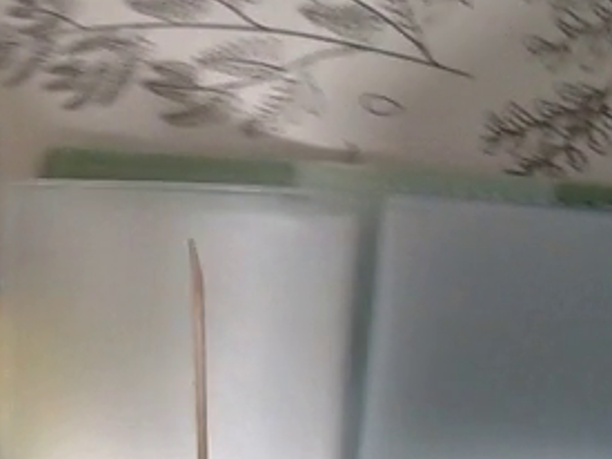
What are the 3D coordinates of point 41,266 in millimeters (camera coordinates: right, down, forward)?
(-58, 8, 185)

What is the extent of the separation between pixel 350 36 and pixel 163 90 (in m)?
0.039

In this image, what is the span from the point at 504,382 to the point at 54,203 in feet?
0.326

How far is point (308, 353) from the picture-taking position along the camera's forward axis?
0.152 metres

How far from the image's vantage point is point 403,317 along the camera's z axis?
145 millimetres

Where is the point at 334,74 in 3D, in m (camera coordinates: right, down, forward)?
(0.004, -0.025, 0.149)

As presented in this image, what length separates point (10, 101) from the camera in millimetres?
187

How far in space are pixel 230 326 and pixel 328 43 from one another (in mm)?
52

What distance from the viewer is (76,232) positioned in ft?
0.587

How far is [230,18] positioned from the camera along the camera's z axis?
0.158 m

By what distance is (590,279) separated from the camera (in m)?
0.131

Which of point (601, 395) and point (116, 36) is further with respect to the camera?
point (116, 36)

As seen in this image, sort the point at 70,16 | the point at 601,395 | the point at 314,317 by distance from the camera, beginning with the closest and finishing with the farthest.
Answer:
the point at 601,395 → the point at 314,317 → the point at 70,16

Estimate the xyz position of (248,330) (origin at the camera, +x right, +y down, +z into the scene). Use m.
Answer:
(-0.011, 0.018, 0.157)

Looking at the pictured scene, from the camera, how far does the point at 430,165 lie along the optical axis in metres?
0.142

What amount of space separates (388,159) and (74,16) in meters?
0.074

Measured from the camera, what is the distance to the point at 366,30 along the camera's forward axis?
5.73 inches

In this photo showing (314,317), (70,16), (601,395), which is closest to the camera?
(601,395)

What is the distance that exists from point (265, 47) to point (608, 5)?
5.5 centimetres

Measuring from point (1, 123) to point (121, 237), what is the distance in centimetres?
4.3

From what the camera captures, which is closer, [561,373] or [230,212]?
[561,373]

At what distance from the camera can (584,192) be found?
5.16 inches

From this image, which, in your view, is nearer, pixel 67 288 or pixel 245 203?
pixel 245 203
